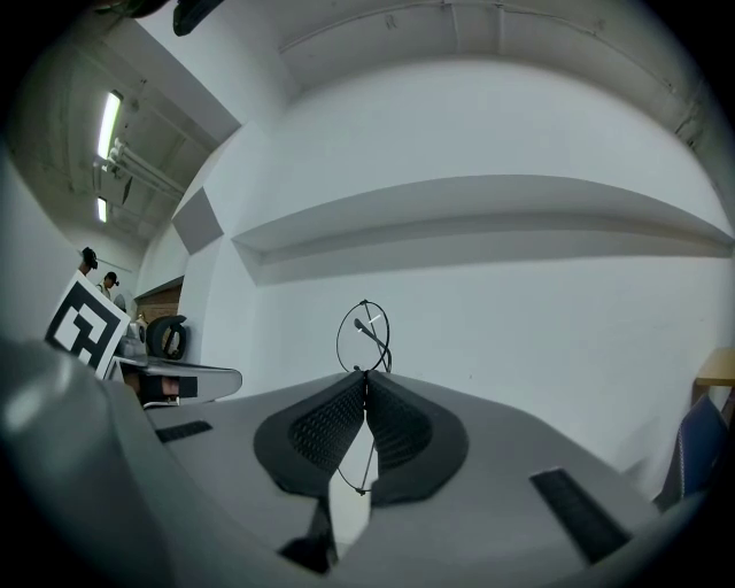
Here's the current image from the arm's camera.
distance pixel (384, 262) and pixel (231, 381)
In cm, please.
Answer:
38.4
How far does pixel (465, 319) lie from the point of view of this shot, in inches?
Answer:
13.7
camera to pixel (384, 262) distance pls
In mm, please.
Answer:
434
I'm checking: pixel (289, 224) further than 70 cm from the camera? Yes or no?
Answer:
no
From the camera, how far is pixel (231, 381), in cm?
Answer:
13.3
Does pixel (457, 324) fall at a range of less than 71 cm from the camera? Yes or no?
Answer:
yes
